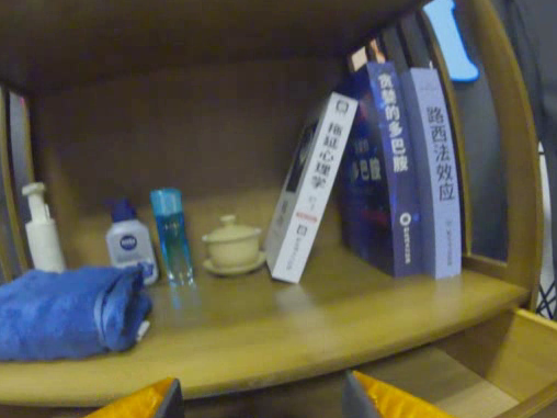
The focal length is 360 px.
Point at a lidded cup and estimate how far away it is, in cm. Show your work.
Position in the image: (232, 246)
Edge pixels: (205, 249), (261, 240)
Size in pixels = sqrt((261 - 205)^2 + (249 - 240)^2) = 57 px
Real size ≈ 7.5 cm
Depth = focal length * real size / size in pixels = 360 * 7.5 / 57 = 47.4 cm
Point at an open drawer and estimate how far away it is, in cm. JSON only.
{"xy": [540, 362], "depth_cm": 23.2}
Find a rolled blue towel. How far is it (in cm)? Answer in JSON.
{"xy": [55, 313], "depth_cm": 25.2}
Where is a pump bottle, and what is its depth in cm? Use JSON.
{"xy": [42, 230], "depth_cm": 40.9}
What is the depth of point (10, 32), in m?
0.243
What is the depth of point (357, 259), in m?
0.474
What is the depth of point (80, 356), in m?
0.259
